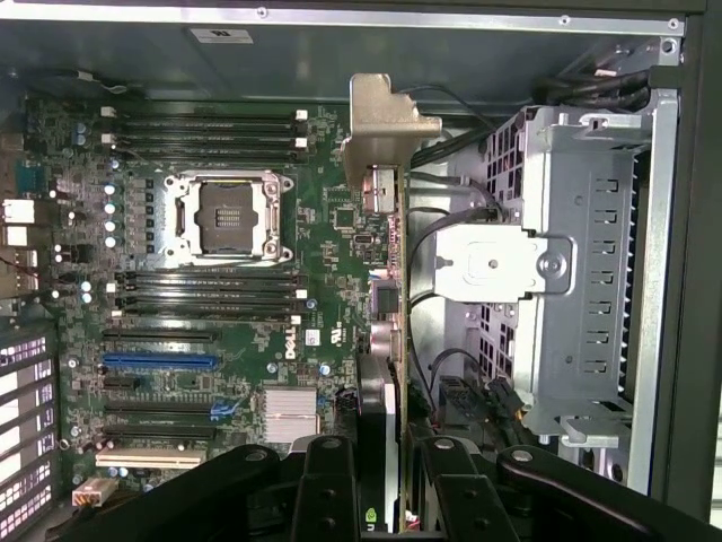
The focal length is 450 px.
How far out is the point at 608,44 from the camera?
22.3 centimetres

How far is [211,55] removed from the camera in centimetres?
26.1

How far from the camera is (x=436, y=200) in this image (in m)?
0.367

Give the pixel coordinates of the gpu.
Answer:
[389,283]

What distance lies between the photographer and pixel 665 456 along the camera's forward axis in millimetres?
217

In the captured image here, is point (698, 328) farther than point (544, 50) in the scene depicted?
No

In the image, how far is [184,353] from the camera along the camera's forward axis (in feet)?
1.190

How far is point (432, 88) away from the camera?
1.002 feet

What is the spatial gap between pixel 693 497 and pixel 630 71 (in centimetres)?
22.3

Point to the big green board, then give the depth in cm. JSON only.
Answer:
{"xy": [248, 283], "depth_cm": 35.7}

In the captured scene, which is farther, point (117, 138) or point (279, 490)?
point (117, 138)

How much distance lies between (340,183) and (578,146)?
173mm

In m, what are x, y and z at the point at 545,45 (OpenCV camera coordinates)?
(0.095, -0.118, 0.225)

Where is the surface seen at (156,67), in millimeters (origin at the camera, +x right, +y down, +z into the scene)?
(-130, -134, 282)

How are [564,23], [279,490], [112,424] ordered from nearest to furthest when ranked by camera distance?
[279,490]
[564,23]
[112,424]

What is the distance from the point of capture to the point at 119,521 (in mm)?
77

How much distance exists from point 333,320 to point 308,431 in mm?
94

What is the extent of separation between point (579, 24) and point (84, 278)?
1.245 feet

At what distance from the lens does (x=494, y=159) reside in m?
0.338
